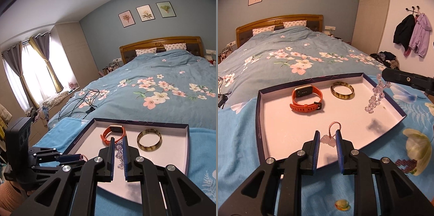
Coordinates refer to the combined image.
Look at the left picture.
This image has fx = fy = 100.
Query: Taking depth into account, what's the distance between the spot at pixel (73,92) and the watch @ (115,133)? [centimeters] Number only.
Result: 231.7
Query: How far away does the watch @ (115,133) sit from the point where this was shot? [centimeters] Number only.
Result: 29.5
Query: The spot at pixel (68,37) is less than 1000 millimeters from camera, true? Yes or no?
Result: No.
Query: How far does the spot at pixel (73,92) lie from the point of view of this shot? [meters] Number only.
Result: 2.391
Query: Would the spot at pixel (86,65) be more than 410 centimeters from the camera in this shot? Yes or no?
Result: No.
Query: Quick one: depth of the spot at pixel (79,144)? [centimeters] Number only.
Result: 30.2
